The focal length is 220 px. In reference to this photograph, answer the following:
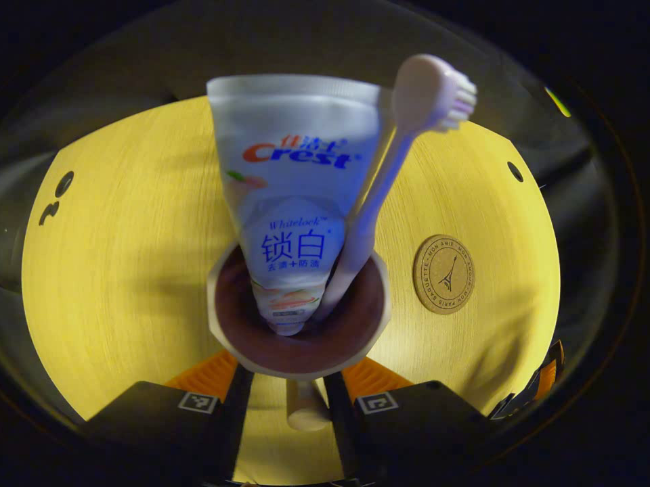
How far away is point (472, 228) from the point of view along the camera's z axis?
0.225 meters

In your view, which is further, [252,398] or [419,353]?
[419,353]

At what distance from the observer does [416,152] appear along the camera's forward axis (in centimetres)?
23.9

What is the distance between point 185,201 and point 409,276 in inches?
9.02

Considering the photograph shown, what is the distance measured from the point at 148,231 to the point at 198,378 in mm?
166

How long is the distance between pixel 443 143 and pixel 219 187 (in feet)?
1.014

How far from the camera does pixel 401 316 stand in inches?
7.24

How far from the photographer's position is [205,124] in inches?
7.86

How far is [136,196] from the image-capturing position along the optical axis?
0.162m

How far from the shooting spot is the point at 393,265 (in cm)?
19.4

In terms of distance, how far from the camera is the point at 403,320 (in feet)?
0.601

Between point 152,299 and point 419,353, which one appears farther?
point 419,353

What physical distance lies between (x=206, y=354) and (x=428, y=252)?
23.7 cm

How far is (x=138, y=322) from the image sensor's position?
134 mm

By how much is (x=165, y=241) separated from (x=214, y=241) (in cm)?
5.1

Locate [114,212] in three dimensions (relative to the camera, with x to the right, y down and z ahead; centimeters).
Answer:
(-22.7, -4.3, 15.2)

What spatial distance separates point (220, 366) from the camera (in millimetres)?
88

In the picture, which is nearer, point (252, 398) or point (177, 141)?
point (252, 398)

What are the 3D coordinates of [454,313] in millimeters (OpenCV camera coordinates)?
(144, 82, 194)

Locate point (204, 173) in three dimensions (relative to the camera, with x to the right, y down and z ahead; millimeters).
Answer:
(-118, -83, 184)

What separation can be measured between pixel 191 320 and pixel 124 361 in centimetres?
11.2
